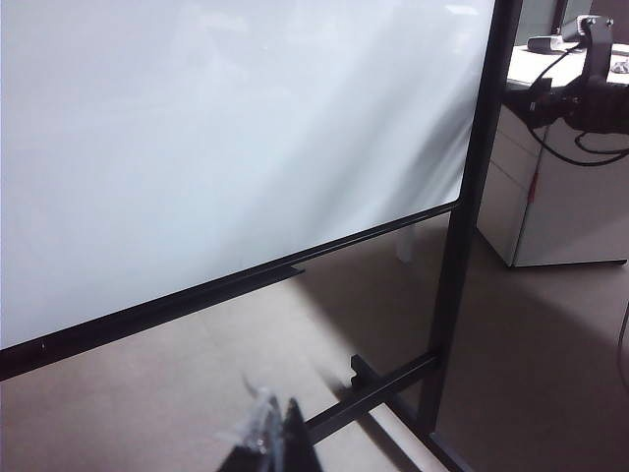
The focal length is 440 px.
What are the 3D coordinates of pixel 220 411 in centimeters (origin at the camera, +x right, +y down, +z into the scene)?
(-27.2, 46.3, 119.0)

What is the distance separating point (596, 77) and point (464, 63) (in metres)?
0.154

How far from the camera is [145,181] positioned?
0.419 meters

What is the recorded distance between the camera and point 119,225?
42.3cm

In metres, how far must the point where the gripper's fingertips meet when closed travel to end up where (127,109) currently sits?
0.361

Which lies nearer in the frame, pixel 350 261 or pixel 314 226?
pixel 314 226

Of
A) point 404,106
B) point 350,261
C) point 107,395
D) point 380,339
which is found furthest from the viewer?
point 350,261

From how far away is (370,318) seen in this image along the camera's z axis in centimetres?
151.8

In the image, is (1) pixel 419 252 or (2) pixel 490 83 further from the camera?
(1) pixel 419 252

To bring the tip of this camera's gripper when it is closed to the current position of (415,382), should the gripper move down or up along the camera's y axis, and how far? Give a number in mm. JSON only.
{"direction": "down", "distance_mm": 252}

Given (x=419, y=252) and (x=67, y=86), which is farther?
(x=419, y=252)

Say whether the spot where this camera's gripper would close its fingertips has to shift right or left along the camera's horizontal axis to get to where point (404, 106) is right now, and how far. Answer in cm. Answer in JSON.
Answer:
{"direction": "right", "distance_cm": 11.1}

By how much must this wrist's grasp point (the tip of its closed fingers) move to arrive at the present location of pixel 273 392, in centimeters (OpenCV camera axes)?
(-12.7, 39.5, 114.8)

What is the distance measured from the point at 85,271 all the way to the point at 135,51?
206 millimetres

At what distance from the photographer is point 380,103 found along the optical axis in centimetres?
53.6

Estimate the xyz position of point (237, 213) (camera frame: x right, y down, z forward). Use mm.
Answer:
(-94, -26, 489)

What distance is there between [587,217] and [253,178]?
4.886 feet

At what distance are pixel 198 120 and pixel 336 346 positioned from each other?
42.88 inches

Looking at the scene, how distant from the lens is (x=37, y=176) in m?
0.369

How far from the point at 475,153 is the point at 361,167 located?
214 mm

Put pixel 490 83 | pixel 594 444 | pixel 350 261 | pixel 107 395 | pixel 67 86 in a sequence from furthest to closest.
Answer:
1. pixel 350 261
2. pixel 107 395
3. pixel 594 444
4. pixel 490 83
5. pixel 67 86

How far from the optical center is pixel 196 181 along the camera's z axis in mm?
446

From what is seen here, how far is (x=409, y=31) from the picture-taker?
1.687 feet

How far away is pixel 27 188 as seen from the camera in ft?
1.207

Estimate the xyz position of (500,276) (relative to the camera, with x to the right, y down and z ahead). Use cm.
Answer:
(66.9, 14.9, 168.4)

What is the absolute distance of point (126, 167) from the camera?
40.4cm

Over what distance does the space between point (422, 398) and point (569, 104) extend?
68.4 centimetres
